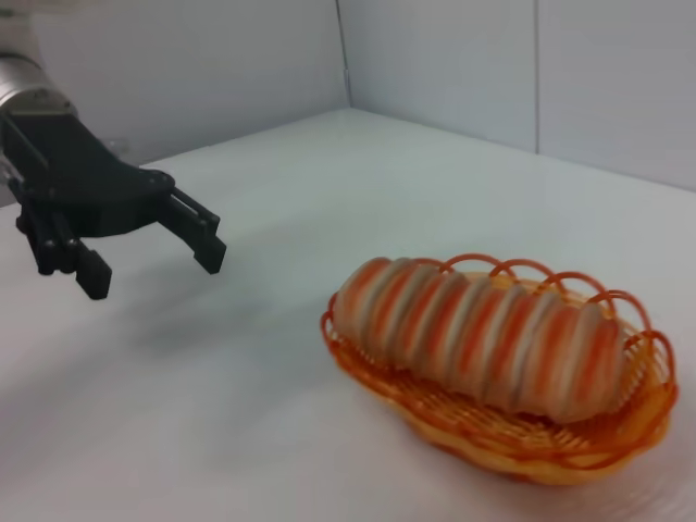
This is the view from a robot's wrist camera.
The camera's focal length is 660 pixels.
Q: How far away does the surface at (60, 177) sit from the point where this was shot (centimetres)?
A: Estimated at 40.2 cm.
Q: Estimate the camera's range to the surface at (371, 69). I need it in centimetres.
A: Around 97.5 cm.
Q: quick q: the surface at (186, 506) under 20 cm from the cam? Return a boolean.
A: False
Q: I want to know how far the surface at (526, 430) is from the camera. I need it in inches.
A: 12.8 in or so.
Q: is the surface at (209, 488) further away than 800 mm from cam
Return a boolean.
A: False
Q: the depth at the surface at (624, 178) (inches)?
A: 24.5 in from the camera.
